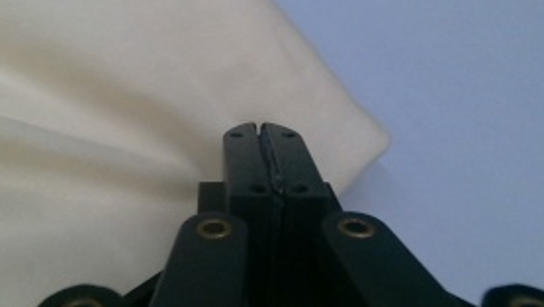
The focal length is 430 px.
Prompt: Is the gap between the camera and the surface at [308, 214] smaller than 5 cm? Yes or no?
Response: No

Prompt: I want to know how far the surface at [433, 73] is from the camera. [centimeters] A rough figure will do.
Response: 19

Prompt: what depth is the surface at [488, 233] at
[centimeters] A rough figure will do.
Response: 15

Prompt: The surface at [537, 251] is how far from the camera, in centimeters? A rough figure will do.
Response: 15

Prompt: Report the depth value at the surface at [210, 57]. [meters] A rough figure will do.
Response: 0.15

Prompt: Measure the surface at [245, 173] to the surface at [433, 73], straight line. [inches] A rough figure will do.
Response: 5

